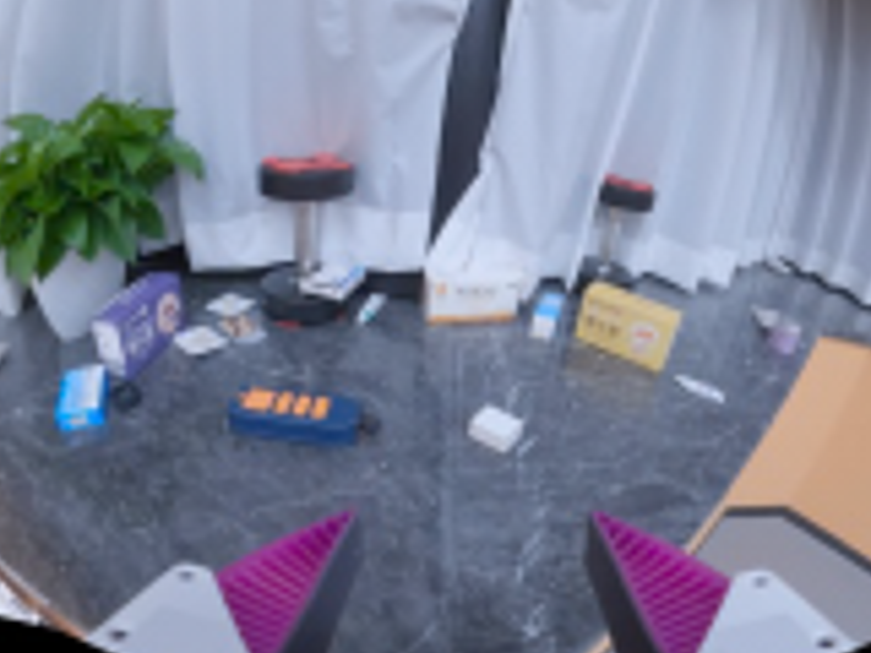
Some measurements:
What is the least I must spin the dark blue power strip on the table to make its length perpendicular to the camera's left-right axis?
~89 degrees
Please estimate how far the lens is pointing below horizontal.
~28 degrees
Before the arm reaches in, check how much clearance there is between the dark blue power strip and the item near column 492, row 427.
~13.4cm
